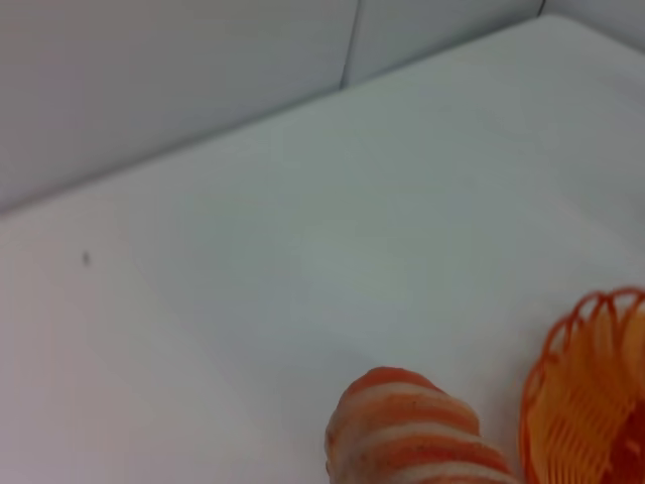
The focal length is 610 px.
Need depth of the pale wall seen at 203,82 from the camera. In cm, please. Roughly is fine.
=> 41 centimeters
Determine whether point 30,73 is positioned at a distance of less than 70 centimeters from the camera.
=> yes
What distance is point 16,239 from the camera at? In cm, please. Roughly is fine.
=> 35 centimeters
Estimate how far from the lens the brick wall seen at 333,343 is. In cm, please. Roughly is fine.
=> can't see any brick wall
